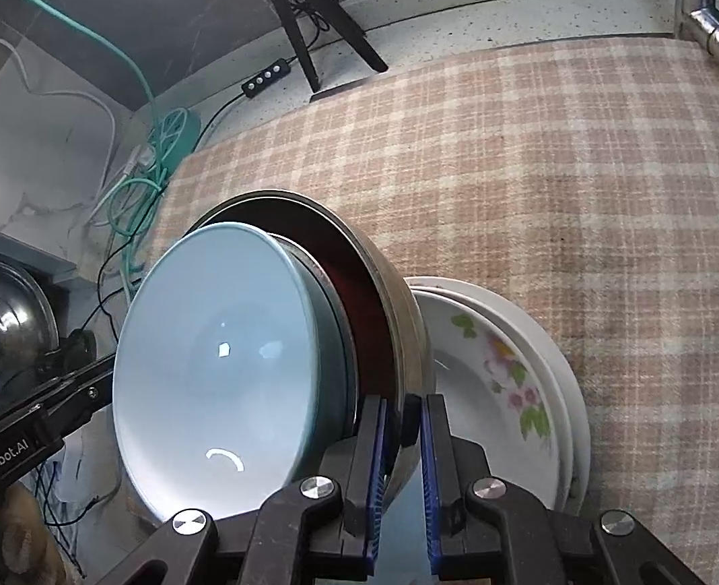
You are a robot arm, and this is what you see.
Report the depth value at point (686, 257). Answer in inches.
7.6 inches.
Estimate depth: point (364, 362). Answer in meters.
0.122 meters.
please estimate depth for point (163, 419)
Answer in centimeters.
14.6 centimeters.
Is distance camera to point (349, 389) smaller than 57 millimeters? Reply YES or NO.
NO.
